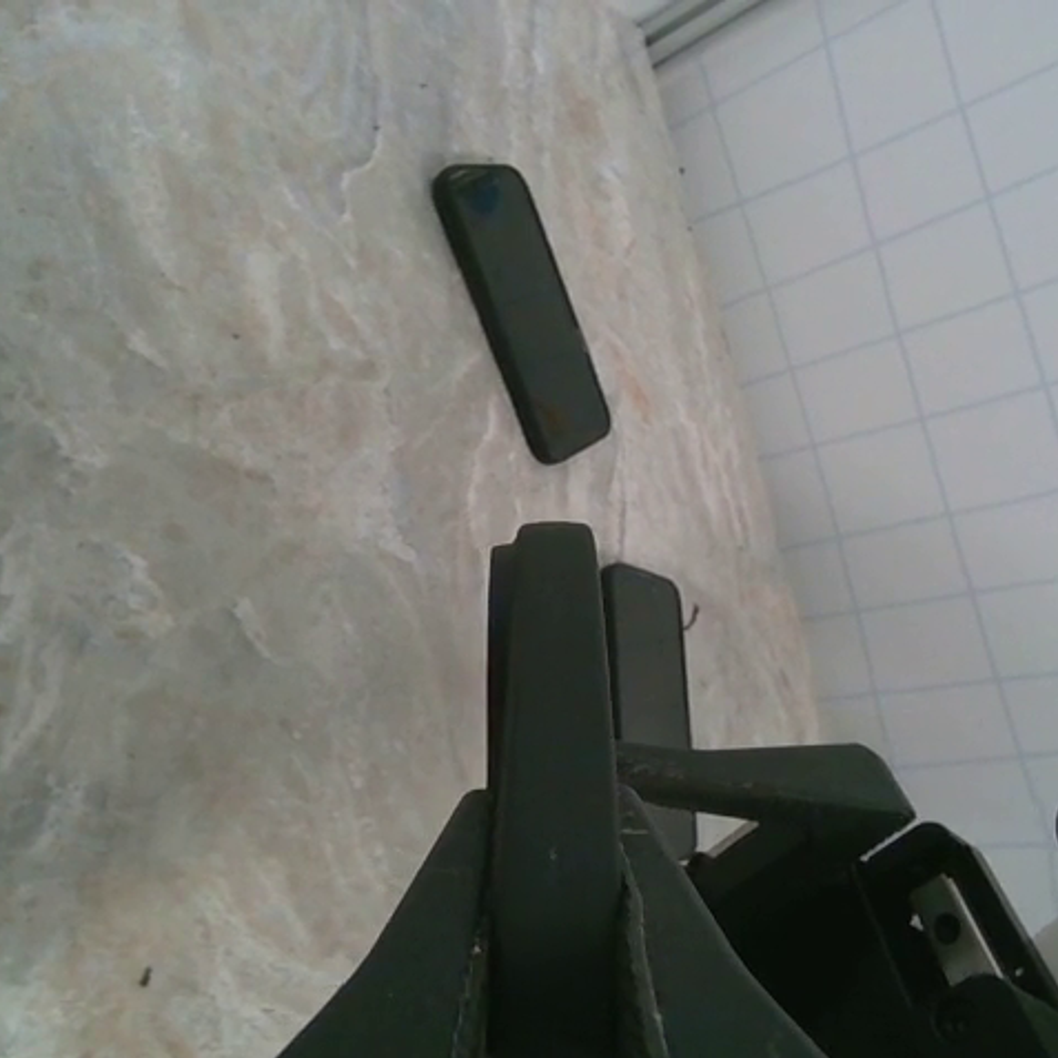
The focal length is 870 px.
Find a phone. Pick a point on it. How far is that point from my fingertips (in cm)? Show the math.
Where the fingertips would meet: at (548, 835), depth ≈ 9.6 cm
Phone: at (486, 209), depth ≈ 42.2 cm
Forward = object depth - fingertip depth = 42.2 - 9.6 = 32.6 cm
Right of the fingertips ≈ -2.6 cm
Down from the fingertips ≈ -19.2 cm
Straight-line distance = sqrt(forward^2 + right^2 + down^2) = sqrt(32.6^2 + (-2.6)^2 + (-19.2)^2) = 37.9 cm
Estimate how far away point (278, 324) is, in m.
0.31
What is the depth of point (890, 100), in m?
0.66
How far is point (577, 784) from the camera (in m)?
0.08
